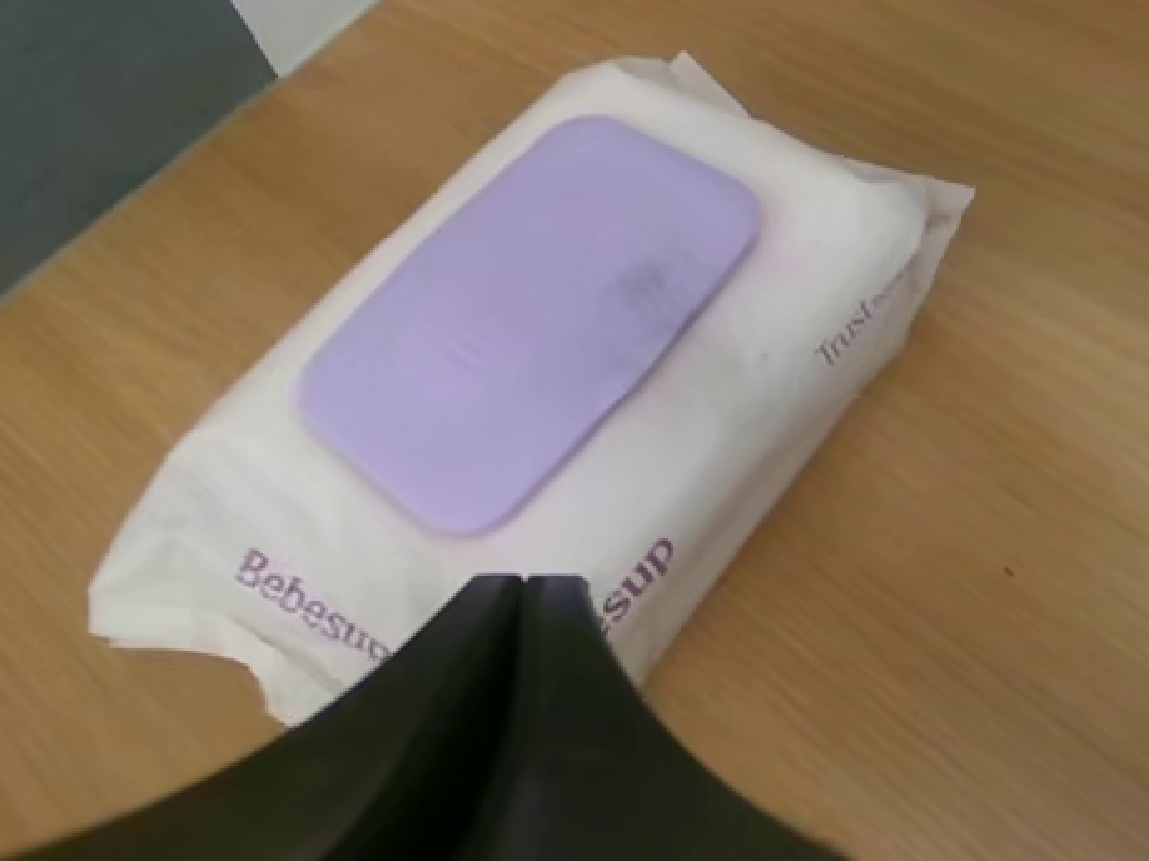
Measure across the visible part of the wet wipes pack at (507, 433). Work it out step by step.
Physical size ≈ 18.6 cm
Opposite edges: (285, 720), (752, 120)
Apparent size = √((752 − 285)² + (720 − 120)²) = 760 px
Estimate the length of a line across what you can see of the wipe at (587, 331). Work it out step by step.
Physical size ≈ 18.6 cm
Opposite edges: (286, 720), (752, 119)
Apparent size = √((752 − 286)² + (720 − 119)²) = 760 px
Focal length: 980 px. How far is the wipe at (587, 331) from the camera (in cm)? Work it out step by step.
Depth = focal length × physical size ÷ apparent size = 980 × 18.6 ÷ 760 = 24.0 cm
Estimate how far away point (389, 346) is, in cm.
22.4
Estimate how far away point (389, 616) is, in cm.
20.8
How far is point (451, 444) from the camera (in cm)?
20.9
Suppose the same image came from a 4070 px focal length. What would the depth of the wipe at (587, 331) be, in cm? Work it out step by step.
Depth = focal length × physical size ÷ apparent size = 4070 × 18.6 ÷ 760 = 99.6 cm
